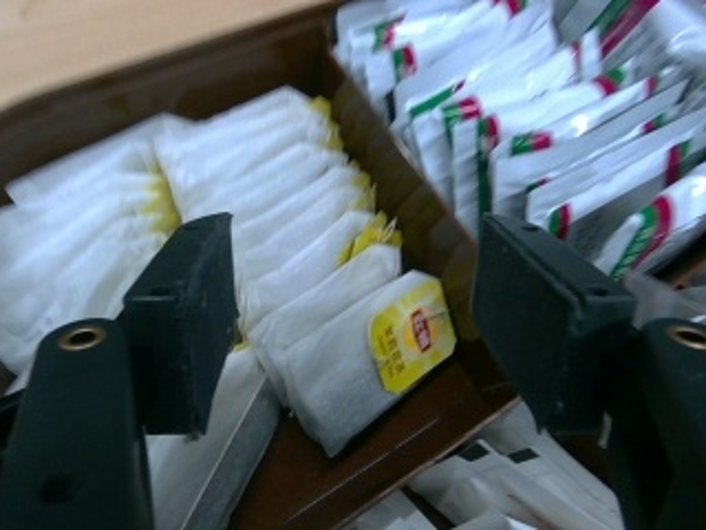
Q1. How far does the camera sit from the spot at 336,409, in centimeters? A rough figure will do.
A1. Approximately 14 centimeters.

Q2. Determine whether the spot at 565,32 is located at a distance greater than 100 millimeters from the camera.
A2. Yes

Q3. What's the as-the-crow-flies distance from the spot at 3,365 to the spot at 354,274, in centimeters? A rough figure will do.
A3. My estimate is 10 centimeters.

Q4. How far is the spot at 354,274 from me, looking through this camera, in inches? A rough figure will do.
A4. Approximately 6 inches.

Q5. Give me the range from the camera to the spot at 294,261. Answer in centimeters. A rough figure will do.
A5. Roughly 14 centimeters from the viewpoint.

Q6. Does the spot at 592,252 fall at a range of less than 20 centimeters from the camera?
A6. Yes

